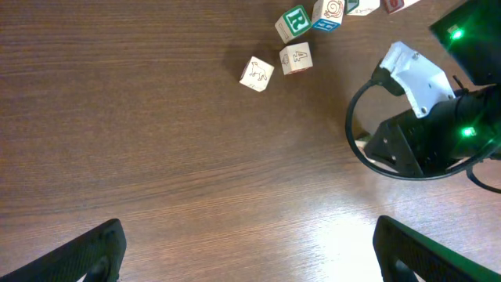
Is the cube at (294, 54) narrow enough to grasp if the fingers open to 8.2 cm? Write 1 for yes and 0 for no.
1
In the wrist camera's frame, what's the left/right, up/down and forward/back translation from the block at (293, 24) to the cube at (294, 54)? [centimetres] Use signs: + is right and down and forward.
(+0.2, +3.6, +0.3)
